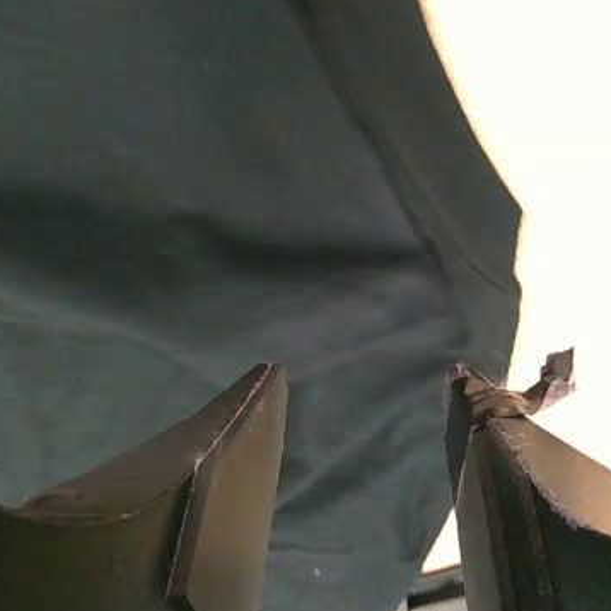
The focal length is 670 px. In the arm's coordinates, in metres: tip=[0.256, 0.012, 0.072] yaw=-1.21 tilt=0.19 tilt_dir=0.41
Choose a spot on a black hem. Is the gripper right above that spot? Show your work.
Black hem: at (458, 227)
Going straight down, the gripper lands at: (367, 226)
Gap right in the picture ~ 0.027 m
Gap up in the picture ~ -0.002 m
Picture right, in the arm's axes = (cos(yaw), sin(yaw)) = (cos(-1.21), sin(-1.21)) = (0.353, -0.936)
Picture up, in the arm's axes = (-sin(yaw), cos(yaw)) = (0.936, 0.353)
Move = gap right * picture right + gap up * picture up = 0.027 * (0.353, -0.936) + (-0.002) * (0.936, 0.353) = (0.008, -0.026) m
Target = tip + move = (0.256, 0.012) + (0.008, -0.026) = (0.264, -0.014) m
Distance to move = sqrt(0.008**2 + (-0.026)**2) = 0.027 m
Lined up (within 0.02 m)? 0.027 >= 0.02, so no
